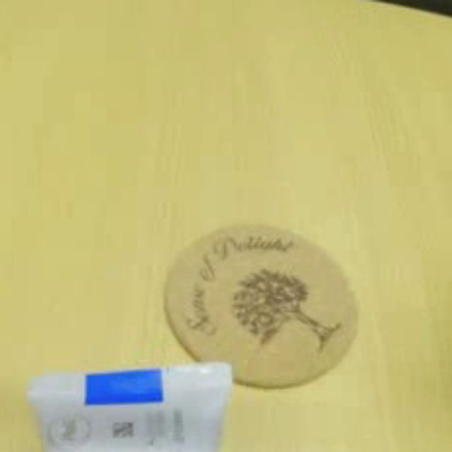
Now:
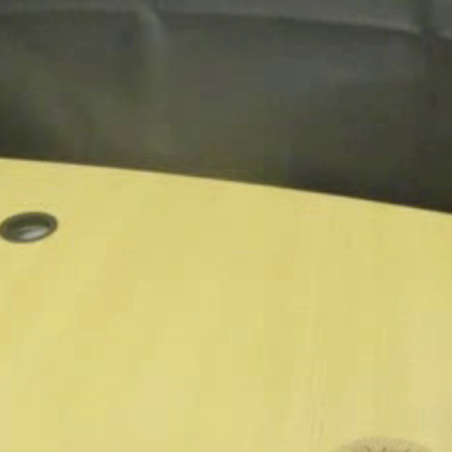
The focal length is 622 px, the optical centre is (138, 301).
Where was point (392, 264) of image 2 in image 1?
[248, 44]
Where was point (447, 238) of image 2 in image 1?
[312, 20]
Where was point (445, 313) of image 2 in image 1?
[313, 93]
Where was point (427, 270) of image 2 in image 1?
[290, 50]
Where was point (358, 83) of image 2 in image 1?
out of view
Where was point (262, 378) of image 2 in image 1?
[99, 171]
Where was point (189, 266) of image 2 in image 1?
[13, 60]
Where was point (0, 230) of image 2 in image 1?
out of view
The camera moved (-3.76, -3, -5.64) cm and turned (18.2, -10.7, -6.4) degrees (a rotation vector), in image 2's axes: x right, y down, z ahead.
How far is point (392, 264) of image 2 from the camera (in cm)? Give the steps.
Same point in image 1: (248, 44)
Lens distortion: too large to triangulate
Estimated depth ≈ 55.0 cm
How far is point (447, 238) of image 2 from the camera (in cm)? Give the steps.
Same point in image 1: (312, 20)
Lens distortion: too large to triangulate
Estimated depth ≈ 58.7 cm
